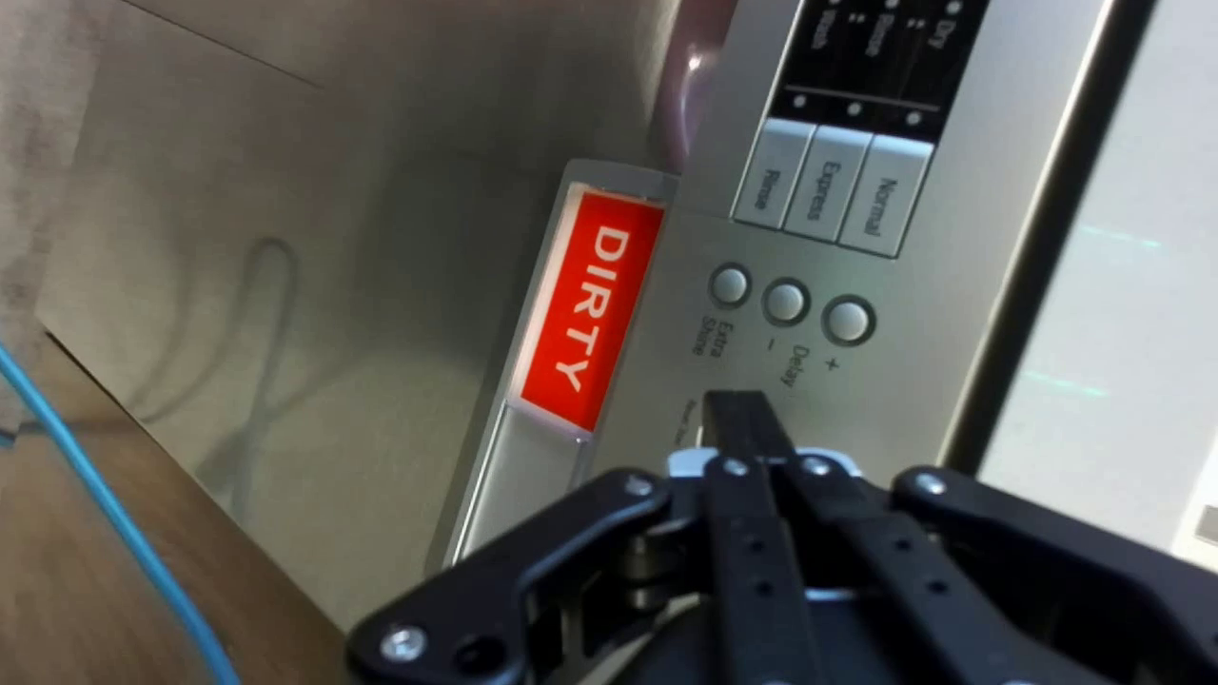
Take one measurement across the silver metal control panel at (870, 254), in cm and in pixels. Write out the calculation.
Real size ≈ 9.2 cm
Opposite edges: (680, 186), (999, 300)
Apparent size = sqrt((999 - 680)^2 + (300 - 186)^2) = 339 px
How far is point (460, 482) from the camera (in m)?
0.283
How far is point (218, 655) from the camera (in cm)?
32.6
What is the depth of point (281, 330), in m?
0.373
